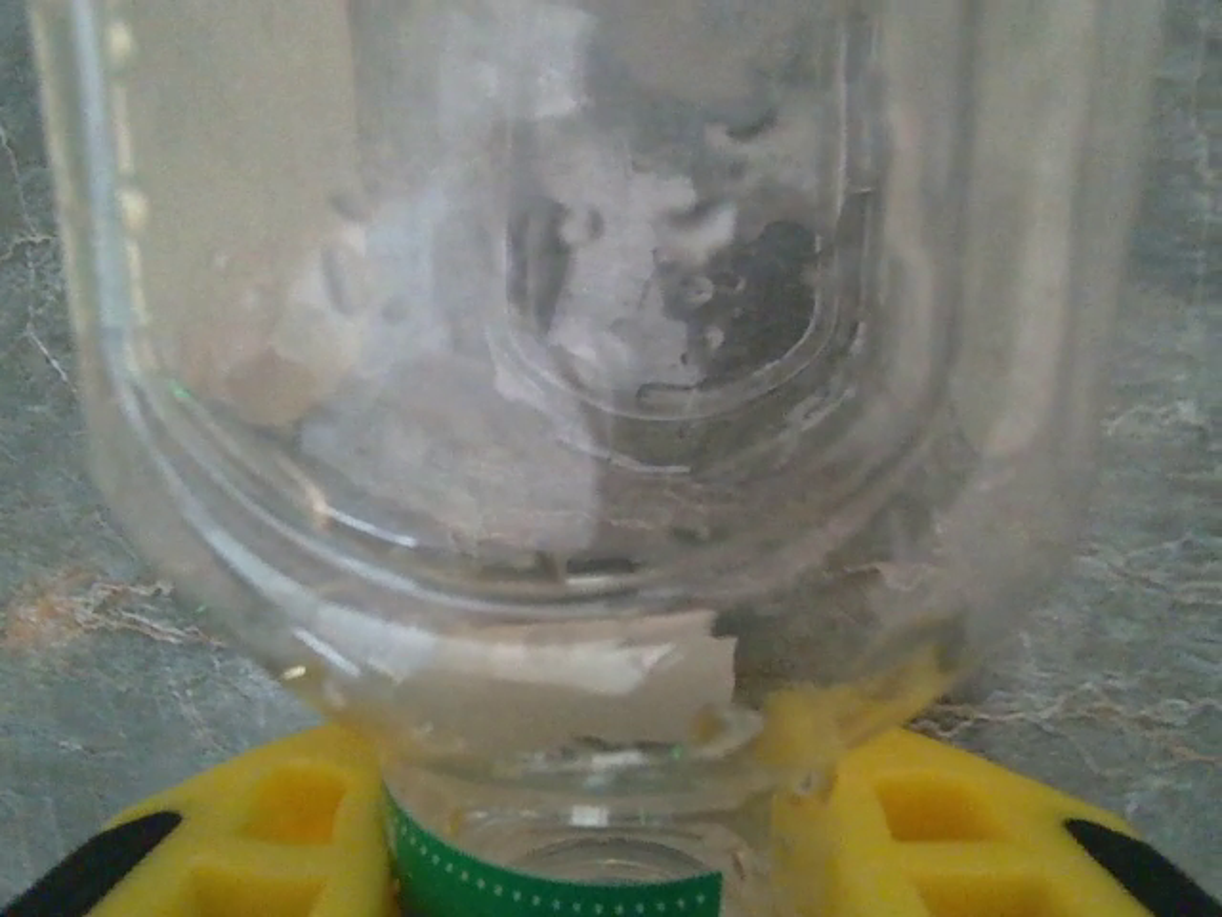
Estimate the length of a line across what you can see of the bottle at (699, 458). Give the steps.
Physical size ≈ 13.0 cm
Opposite edges: (92, 458), (1091, 458)
Size in pixels = 1091 − 92 = 999 px
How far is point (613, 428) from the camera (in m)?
0.086
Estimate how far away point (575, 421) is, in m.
0.087
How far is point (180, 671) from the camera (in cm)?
11.1
